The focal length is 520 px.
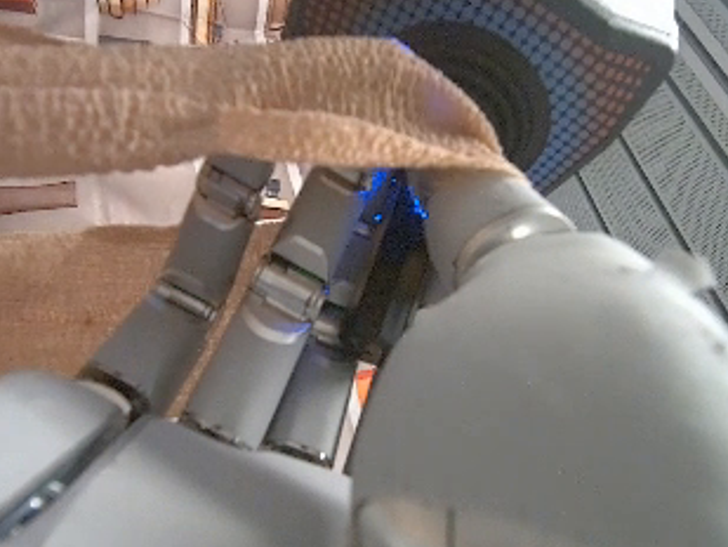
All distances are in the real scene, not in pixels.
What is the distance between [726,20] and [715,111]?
0.741 ft

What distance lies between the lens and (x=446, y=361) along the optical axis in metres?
0.065

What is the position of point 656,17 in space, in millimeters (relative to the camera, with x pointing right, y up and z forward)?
(66, 53, 129)

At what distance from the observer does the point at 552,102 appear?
13.5 centimetres

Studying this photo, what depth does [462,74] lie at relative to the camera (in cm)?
13.4

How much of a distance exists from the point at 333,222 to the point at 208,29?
103.2 cm

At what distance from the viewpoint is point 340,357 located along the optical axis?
12.5 cm

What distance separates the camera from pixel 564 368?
60 millimetres

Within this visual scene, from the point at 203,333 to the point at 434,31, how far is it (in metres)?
0.084

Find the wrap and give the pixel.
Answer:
[3, 104]

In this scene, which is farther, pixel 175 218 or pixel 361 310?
pixel 175 218

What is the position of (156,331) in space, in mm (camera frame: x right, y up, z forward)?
(-42, -11, 104)

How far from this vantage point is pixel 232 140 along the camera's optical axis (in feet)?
0.369

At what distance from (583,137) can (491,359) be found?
94 mm

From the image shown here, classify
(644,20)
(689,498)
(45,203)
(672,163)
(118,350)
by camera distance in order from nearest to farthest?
1. (689,498)
2. (118,350)
3. (644,20)
4. (45,203)
5. (672,163)

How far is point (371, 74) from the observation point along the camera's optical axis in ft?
0.361

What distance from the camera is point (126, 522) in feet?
0.192

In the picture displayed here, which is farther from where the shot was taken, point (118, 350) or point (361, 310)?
point (361, 310)

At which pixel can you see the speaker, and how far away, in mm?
(495, 8), 125 mm
